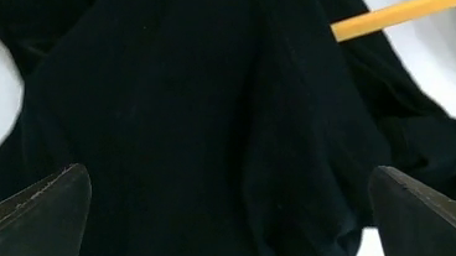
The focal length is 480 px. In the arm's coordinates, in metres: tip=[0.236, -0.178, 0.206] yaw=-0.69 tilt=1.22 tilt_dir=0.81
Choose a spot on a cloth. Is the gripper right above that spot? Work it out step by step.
Cloth: pixel (197, 219)
Spot straight below the gripper: (194, 225)
Offset right in the image ≈ 0.002 m
Offset up in the image ≈ 0.003 m
Image right, in the arm's axes = (cos(yaw), sin(yaw)) = (cos(-0.69), sin(-0.69)) = (0.771, -0.637)
Image up, in the arm's axes = (-sin(yaw), cos(yaw)) = (0.637, 0.771)
Move = offset right × image right + offset up × image up = 0.002 × (0.771, -0.637) + 0.003 × (0.637, 0.771) = (0.003, 0.001) m
New position = tip + move = (0.236, -0.178) + (0.003, 0.001) = (0.239, -0.177) m
Distance to move = √(0.003² + 0.001²) = 0.003 m
Lined up (within 0.02 m)? 0.003 < 0.02, so yes
